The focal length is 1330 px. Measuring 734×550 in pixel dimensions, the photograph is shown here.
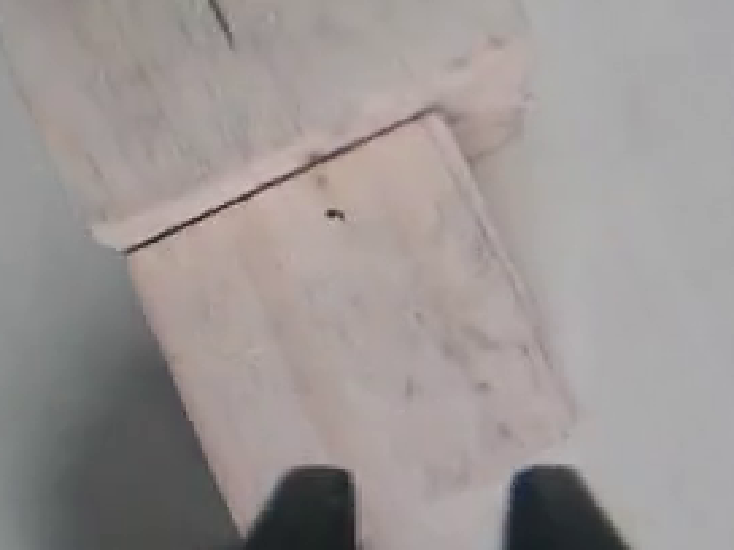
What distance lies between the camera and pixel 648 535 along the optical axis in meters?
0.276

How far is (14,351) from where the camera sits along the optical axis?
0.297 m

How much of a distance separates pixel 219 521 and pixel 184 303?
77mm

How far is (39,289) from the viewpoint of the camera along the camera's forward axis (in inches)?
11.71

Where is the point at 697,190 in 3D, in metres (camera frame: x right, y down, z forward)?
(0.070, -0.018, 0.280)

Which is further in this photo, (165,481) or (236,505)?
(165,481)

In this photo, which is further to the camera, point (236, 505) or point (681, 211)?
point (681, 211)

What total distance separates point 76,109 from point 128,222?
0.064 ft

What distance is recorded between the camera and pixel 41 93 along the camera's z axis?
213 millimetres

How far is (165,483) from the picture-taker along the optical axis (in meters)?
0.291

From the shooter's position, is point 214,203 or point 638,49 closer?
point 214,203

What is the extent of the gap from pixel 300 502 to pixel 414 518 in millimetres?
115

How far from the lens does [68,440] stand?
29.4cm

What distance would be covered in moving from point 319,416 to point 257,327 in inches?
0.72

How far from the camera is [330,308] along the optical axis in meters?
0.224

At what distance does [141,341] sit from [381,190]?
0.091 m

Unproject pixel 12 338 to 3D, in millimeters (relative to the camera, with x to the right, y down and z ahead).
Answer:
(-78, 14, 297)

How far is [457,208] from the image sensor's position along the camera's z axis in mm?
222

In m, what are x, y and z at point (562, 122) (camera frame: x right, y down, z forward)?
(0.042, -0.033, 0.284)

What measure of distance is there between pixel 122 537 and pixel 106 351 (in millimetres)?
40

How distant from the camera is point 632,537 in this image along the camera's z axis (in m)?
0.277
